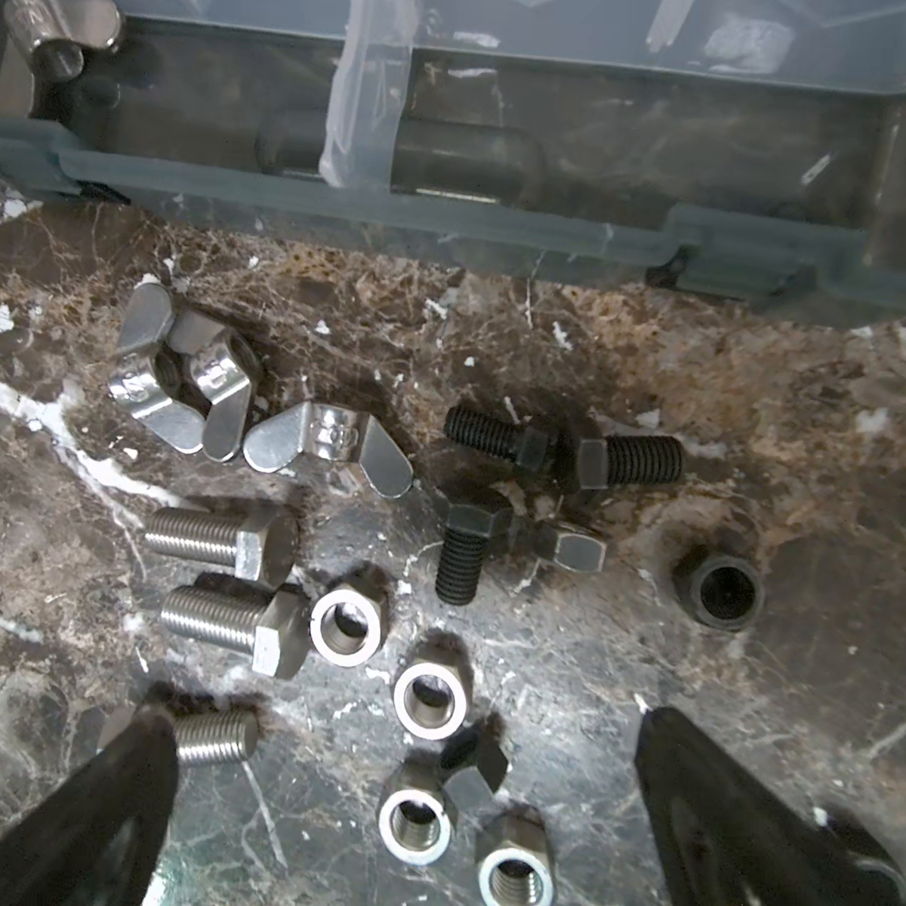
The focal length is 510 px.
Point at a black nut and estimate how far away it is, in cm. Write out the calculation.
Position in the image: (473, 759)
Endpoints: (442, 788), (500, 748)
Apparent span = sqrt((500 - 442)**2 + (788 - 748)**2) = 70 px
True span ~ 2.1 cm
Distance = focal length * true span / apparent span = 510 * 2.1 / 70 = 15.3 cm
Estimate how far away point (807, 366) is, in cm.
15.2
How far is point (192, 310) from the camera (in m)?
0.18
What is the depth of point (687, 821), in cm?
8.2
